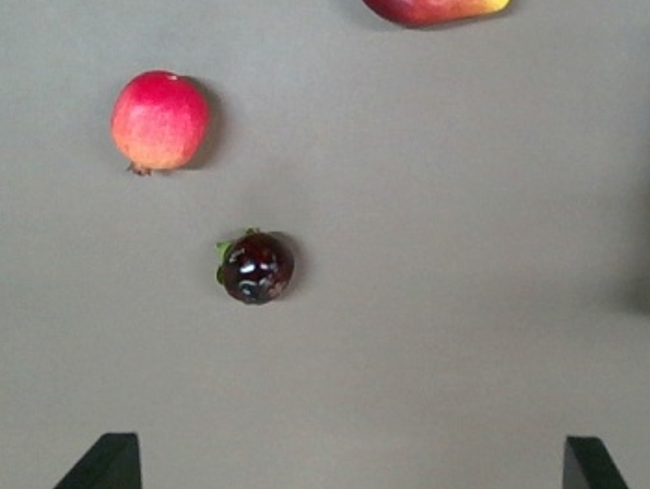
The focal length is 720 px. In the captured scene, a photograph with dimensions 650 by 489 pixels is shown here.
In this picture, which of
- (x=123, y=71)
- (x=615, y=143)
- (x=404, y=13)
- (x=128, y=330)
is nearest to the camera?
(x=404, y=13)

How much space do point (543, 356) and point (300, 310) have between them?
0.719ft

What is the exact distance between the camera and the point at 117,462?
14.5 cm

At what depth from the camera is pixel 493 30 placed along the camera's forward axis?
0.580 m

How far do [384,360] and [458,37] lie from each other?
0.947 feet

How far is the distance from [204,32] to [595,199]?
0.363 metres

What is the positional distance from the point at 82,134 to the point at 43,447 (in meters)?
0.297

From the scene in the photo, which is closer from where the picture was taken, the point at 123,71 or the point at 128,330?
the point at 123,71

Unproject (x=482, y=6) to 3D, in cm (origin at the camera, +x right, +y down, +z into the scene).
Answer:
(12.3, -18.6, 54.2)

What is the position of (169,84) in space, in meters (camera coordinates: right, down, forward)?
(-0.122, -0.128, 0.577)

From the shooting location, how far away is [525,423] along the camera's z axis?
64.0cm

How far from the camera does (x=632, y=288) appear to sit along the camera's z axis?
0.605 metres

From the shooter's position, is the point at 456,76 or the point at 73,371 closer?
the point at 456,76

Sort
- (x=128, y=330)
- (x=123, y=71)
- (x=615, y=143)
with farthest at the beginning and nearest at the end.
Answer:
(x=128, y=330) → (x=123, y=71) → (x=615, y=143)

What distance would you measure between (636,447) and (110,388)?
48.2 centimetres

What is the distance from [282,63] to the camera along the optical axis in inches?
23.98

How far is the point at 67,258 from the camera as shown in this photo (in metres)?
0.671

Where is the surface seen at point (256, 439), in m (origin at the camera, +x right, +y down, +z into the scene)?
(-0.061, 0.178, 0.679)

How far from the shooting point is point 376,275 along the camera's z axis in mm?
633

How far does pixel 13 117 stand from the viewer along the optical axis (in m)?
0.652

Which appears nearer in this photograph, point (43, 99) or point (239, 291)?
point (239, 291)

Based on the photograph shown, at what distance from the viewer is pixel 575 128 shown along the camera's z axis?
1.923 ft

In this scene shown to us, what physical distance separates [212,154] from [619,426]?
1.427ft
